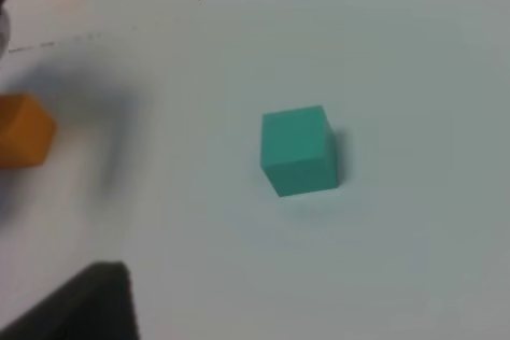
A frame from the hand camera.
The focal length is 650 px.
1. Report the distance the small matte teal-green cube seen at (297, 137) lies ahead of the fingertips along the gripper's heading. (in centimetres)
27.4 cm
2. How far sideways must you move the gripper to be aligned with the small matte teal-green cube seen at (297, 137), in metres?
0.032 m left
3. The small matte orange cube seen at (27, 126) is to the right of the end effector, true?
no
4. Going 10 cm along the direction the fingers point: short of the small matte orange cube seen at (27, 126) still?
yes
